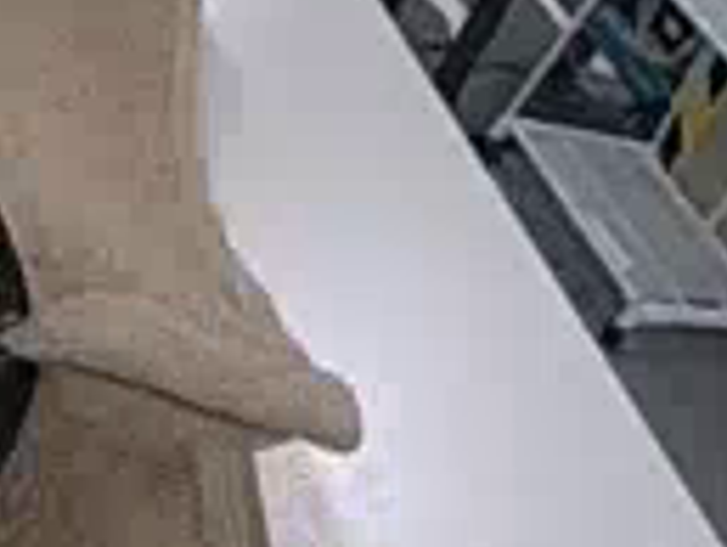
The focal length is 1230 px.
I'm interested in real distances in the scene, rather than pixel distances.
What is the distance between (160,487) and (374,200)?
0.685ft

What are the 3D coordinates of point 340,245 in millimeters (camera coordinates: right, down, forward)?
(-8, -10, 453)

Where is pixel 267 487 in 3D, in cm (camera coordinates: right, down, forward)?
(-2.6, 6.0, 34.4)

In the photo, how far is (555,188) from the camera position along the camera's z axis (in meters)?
2.297

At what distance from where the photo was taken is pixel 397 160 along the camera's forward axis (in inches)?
20.35

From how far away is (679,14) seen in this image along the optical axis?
266.0cm

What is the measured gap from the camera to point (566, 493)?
39.5cm

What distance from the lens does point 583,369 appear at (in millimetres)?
454

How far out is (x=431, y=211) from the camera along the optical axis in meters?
0.495

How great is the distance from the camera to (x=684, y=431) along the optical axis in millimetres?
1999

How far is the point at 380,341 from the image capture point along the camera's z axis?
418 millimetres

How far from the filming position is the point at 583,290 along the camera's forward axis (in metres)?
2.178

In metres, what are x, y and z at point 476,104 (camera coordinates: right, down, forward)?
(0.239, -0.351, 2.570)
